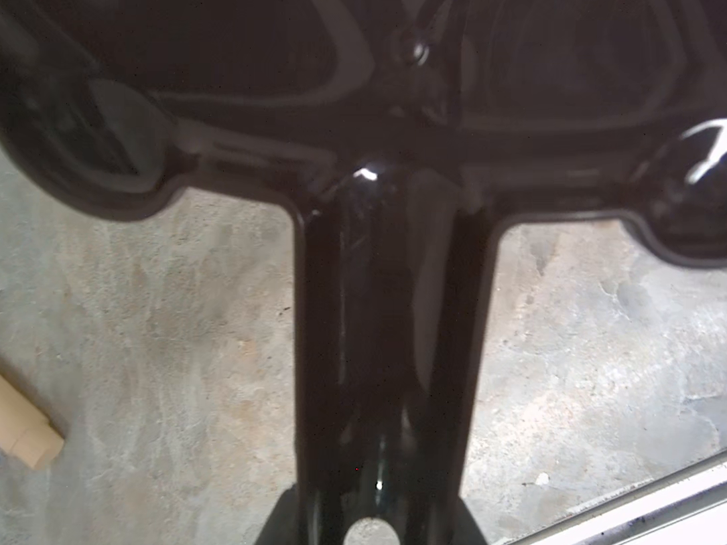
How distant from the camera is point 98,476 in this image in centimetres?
35.2

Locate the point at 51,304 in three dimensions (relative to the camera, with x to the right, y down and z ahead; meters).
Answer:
(-0.245, 0.022, 0.353)

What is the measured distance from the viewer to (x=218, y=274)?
318 millimetres

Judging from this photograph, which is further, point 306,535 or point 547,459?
point 547,459

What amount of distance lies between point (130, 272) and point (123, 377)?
74mm

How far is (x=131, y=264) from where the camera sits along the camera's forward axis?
0.33 metres

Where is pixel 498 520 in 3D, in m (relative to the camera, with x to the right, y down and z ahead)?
(0.084, 0.144, 0.284)

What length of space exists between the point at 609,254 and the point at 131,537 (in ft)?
1.26

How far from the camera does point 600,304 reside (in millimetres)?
264

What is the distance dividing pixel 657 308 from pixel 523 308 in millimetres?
73

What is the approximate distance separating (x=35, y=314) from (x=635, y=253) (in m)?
0.43

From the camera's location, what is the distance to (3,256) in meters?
0.36

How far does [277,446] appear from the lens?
1.034 feet

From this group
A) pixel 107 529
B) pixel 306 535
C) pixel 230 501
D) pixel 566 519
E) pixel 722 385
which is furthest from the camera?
pixel 107 529

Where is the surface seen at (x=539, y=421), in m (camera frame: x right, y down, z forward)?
(0.107, 0.084, 0.275)

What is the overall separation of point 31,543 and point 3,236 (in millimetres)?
235

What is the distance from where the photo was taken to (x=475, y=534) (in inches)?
2.83

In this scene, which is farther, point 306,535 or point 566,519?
point 566,519

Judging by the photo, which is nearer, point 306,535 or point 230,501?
point 306,535

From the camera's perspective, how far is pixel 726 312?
0.25 meters

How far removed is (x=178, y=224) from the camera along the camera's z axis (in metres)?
0.32

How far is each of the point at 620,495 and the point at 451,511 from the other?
0.843 ft

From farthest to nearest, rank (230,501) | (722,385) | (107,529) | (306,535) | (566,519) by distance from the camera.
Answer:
(107,529)
(230,501)
(566,519)
(722,385)
(306,535)
